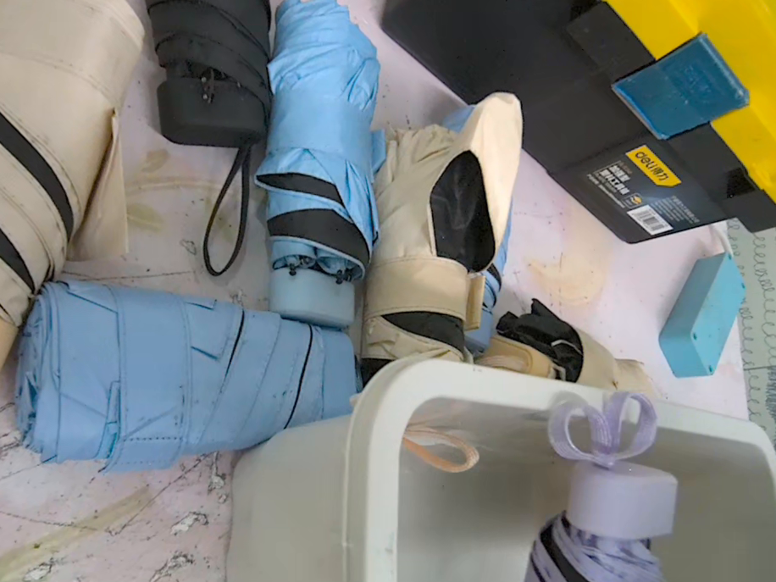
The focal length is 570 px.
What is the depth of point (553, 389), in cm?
21.5
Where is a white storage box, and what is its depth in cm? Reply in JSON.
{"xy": [380, 551], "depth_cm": 15.8}
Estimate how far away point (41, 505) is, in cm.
24.2
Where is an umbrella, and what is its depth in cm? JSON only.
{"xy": [313, 176], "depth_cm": 29.5}
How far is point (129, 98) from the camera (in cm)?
29.7
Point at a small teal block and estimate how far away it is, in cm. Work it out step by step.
Pixel: (708, 303)
Endpoints: (675, 303), (731, 327)
Apparent size = sqrt((731 - 675)**2 + (327 - 303)**2) = 61 px
Real size ~ 6.2 cm
Distance = focal length * real size / apparent size = 570 * 6.2 / 61 = 57.9 cm
